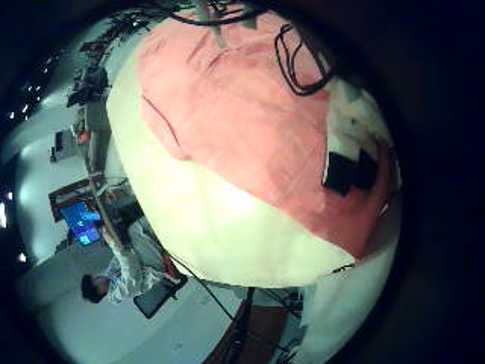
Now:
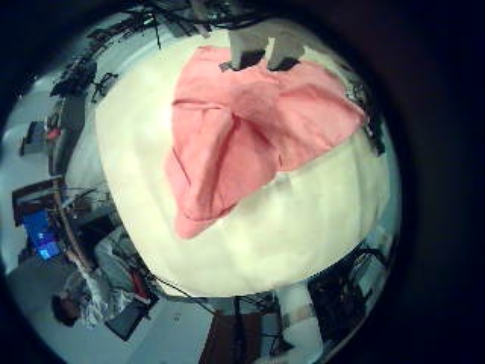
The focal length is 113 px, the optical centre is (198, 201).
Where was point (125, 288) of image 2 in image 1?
[154, 267]
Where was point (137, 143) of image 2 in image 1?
[136, 120]
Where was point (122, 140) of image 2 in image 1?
[126, 122]
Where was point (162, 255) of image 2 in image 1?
[169, 228]
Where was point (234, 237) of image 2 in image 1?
[235, 204]
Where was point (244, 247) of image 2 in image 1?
[252, 220]
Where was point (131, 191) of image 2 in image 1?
[138, 166]
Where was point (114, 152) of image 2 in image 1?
[123, 135]
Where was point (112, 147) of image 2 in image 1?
[122, 131]
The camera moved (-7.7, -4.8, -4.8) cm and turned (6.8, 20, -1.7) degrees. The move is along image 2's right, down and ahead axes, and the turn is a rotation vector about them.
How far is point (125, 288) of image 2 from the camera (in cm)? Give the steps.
Match in image 1: (154, 267)
Lens distortion: too large to triangulate
Depth: about 69.8 cm
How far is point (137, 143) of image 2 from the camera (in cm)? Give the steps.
Match in image 1: (136, 120)
Lens distortion: too large to triangulate
Depth: about 22.9 cm
